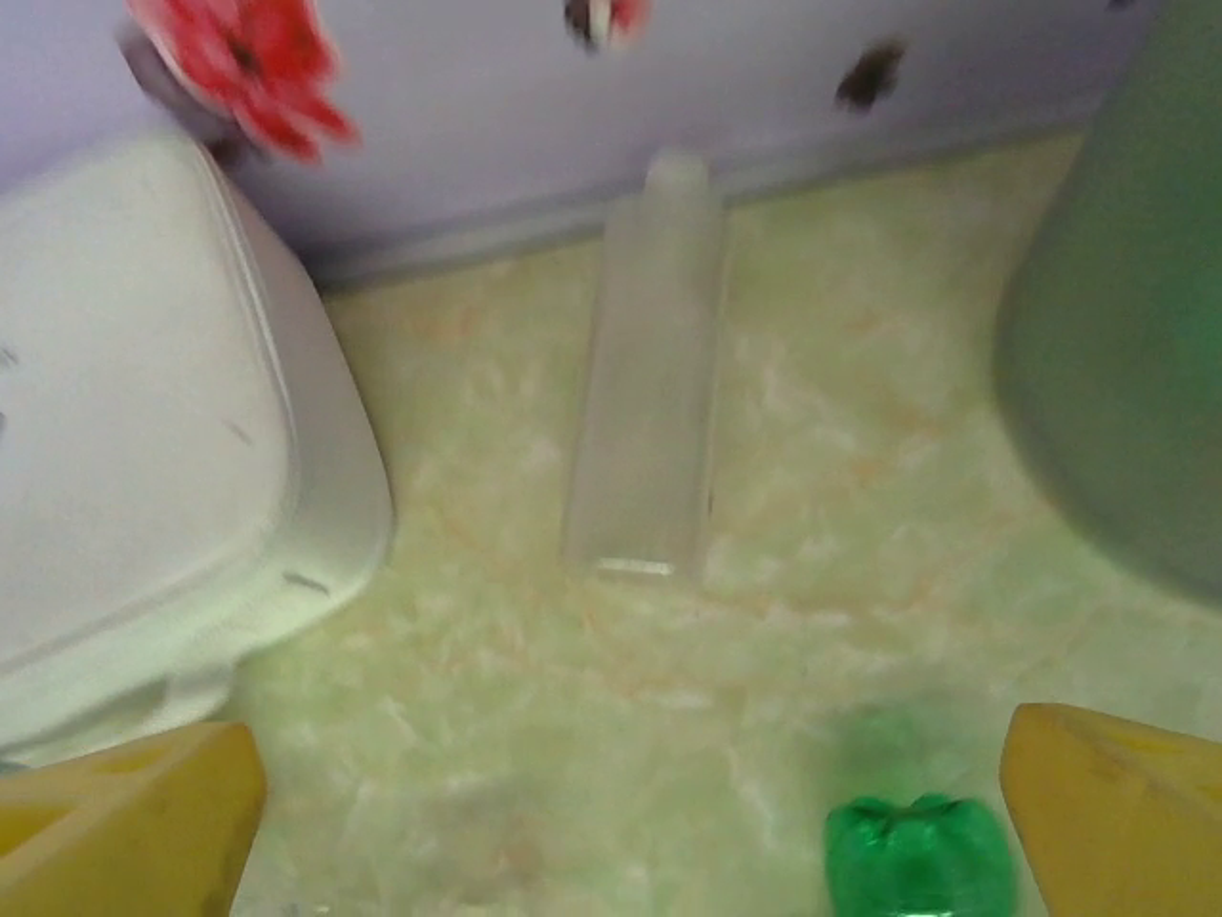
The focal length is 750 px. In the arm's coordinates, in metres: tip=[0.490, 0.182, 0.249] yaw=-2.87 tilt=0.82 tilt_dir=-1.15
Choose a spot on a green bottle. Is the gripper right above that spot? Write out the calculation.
Green bottle: at (917, 860)
Going straight down, the gripper lands at: (716, 752)
Offset right in the picture ≈ 0.065 m
Offset up in the picture ≈ -0.034 m
Picture right, in the arm's axes = (cos(yaw), sin(yaw)) = (cos(-2.87), sin(-2.87)) = (-0.963, -0.268)
Picture up, in the arm's axes = (-sin(yaw), cos(yaw)) = (0.268, -0.963)
Move = offset right * picture right + offset up * picture up = 0.065 * (-0.963, -0.268) + (-0.034) * (0.268, -0.963) = (-0.072, 0.015) m
Goal = tip + move = (0.490, 0.182) + (-0.072, 0.015) = (0.418, 0.197) m
Distance to move = sqrt((-0.072)^2 + 0.015^2) = 0.074 m
Lined up (within 0.02 m)? 0.074 >= 0.02, so no
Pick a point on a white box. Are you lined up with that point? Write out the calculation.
White box: at (136, 440)
Going straight down, the gripper lands at: (716, 752)
Offset right in the picture ≈ -0.206 m
Offset up in the picture ≈ 0.113 m
Picture right, in the arm's axes = (cos(yaw), sin(yaw)) = (cos(-2.87), sin(-2.87)) = (-0.963, -0.268)
Picture up, in the arm's axes = (-sin(yaw), cos(yaw)) = (0.268, -0.963)
Move = offset right * picture right + offset up * picture up = -0.206 * (-0.963, -0.268) + 0.113 * (0.268, -0.963) = (0.229, -0.054) m
Goal = tip + move = (0.490, 0.182) + (0.229, -0.054) = (0.719, 0.128) m
Distance to move = sqrt(0.229^2 + (-0.054)^2) = 0.235 m
Lined up (within 0.02 m)? 0.235 >= 0.02, so no
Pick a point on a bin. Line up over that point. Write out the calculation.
Bin: at (1127, 346)
Going straight down, the gripper lands at: (716, 752)
Offset right in the picture ≈ 0.144 m
Offset up in the picture ≈ 0.118 m
Picture right, in the arm's axes = (cos(yaw), sin(yaw)) = (cos(-2.87), sin(-2.87)) = (-0.963, -0.268)
Picture up, in the arm's axes = (-sin(yaw), cos(yaw)) = (0.268, -0.963)
Move = offset right * picture right + offset up * picture up = 0.144 * (-0.963, -0.268) + 0.118 * (0.268, -0.963) = (-0.107, -0.152) m
Goal = tip + move = (0.490, 0.182) + (-0.107, -0.152) = (0.383, 0.030) m
Distance to move = sqrt((-0.107)^2 + (-0.152)^2) = 0.186 m
Lined up to begin with (within 0.02 m)? 0.186 >= 0.02, so no
